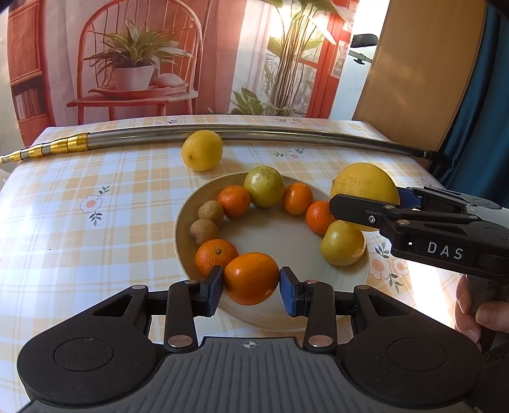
If you reflected this image in a mirror held along its bottom edge, would the reflection show the yellow round fruit at (x=359, y=179) to the left or right of the greenish-yellow round fruit at (x=264, y=184)? -> Right
From the camera's view, which side of the yellow round fruit at (x=359, y=179) should you push, right or left, to slide it away from the orange at (x=251, y=275)? -> Left
Cutting away the image from the top down, is the orange at (x=251, y=275) gone before the greenish-yellow round fruit at (x=264, y=184)? -> No
A curtain is lowered over the photo from its top edge. Which of the orange at (x=251, y=275) or the greenish-yellow round fruit at (x=264, y=184) gets covered first? -> The greenish-yellow round fruit
